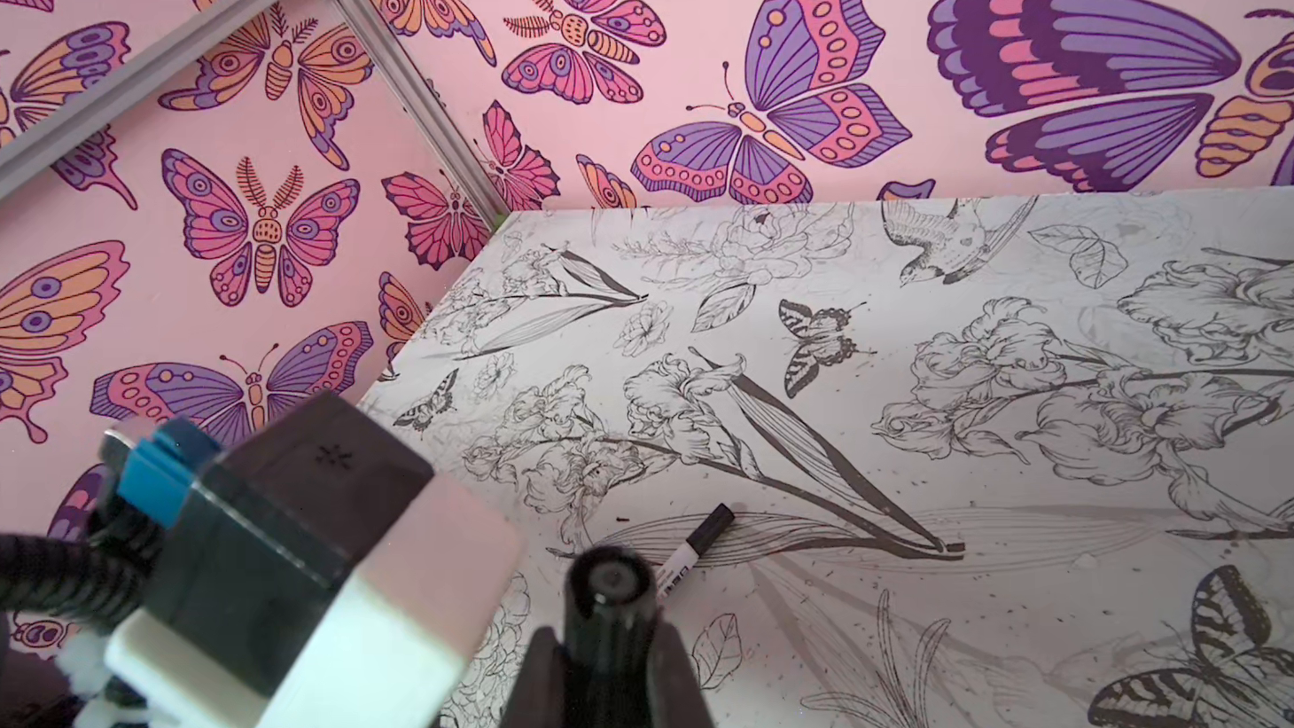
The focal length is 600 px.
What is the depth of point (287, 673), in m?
0.075
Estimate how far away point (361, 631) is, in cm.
7.5
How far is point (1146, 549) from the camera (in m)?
0.283
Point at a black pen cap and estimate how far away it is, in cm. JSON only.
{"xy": [611, 584], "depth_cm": 7.9}
